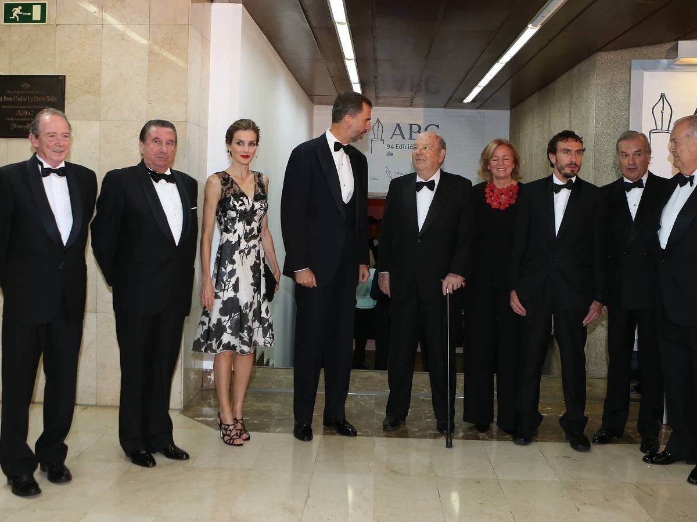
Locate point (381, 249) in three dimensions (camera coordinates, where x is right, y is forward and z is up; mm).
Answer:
(207, 4390, 75)

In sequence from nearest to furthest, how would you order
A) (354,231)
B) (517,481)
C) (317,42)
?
1. (517,481)
2. (354,231)
3. (317,42)

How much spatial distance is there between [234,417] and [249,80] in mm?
2942

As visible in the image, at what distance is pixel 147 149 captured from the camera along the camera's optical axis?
3.62 metres

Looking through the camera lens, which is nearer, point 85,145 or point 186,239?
point 186,239

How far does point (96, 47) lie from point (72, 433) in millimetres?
2523

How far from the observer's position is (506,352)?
427 centimetres

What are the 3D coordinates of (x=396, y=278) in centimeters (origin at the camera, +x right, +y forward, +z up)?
(29, 426, -11)

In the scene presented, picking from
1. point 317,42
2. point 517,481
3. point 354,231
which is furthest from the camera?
point 317,42

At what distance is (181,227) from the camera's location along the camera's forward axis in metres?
3.69

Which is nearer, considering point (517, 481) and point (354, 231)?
point (517, 481)

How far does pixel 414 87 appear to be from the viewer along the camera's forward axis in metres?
9.00

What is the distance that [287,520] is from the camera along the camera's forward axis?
3.05 metres

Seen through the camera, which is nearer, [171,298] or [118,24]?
[171,298]

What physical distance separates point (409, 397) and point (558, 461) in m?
0.98

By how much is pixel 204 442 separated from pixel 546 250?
7.49ft

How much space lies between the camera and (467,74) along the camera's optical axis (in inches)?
316

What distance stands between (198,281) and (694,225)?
3.23 m

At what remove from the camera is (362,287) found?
750cm

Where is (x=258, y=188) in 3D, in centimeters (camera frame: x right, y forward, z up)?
(-52, 407, 42)

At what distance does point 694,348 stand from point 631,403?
177 centimetres

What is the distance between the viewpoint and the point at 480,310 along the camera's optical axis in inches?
169

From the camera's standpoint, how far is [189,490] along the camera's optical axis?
337cm
